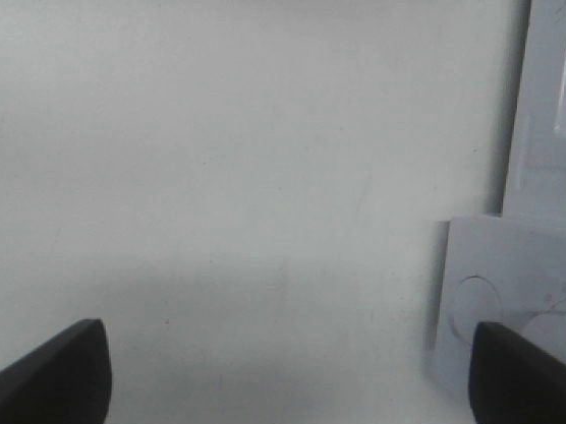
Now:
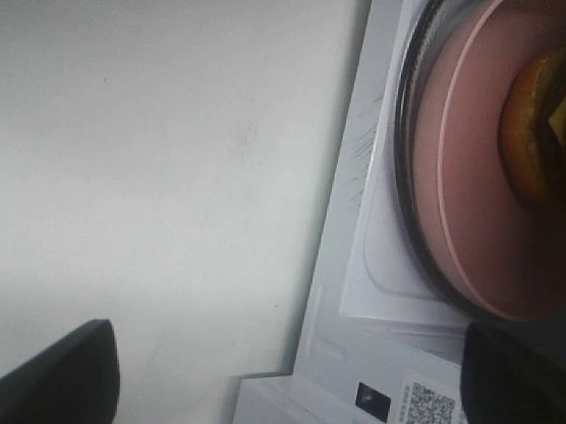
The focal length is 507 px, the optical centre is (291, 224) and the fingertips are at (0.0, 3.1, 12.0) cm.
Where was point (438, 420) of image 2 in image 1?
out of view
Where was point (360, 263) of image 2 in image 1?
out of view
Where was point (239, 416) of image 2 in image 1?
[452, 252]
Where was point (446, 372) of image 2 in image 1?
out of view
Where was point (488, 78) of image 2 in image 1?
out of view
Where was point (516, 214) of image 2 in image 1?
out of view
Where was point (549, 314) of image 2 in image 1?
out of view
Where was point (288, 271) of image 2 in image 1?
[484, 115]
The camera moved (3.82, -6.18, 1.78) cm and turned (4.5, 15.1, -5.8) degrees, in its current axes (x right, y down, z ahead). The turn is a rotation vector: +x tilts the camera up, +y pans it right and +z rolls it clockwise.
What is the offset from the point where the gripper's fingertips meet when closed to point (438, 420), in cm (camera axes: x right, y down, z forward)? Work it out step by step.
Same point in image 1: out of view, so can't triangulate
Estimated depth: about 18.5 cm
Right of the camera = (x - centre x) * depth / focal length = (438 - 291) * 18.5 / 507 = 5.4 cm
Down from the camera = (y - centre y) * depth / focal length = (420 - 224) * 18.5 / 507 = 7.2 cm
From the fingertips = (right, down, depth) - fingertips = (5.4, 7.2, 18.5) - (0.0, 3.1, 12.0) = (5.4, 4.1, 6.5) cm
If I closed now, would that point be between the fingertips? no
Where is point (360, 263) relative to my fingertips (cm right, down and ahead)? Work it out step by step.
Same point in image 1: out of view, so can't triangulate
Estimated depth: about 28.0 cm
Right of the camera = (x - centre x) * depth / focal length = (360 - 291) * 28.0 / 507 = 3.8 cm
Down from the camera = (y - centre y) * depth / focal length = (263 - 224) * 28.0 / 507 = 2.2 cm
From the fingertips = (right, down, depth) - fingertips = (3.8, 2.2, 28.0) - (0.0, 3.1, 12.0) = (3.8, -0.9, 16.0) cm
If I closed now, would that point be between the fingertips? no
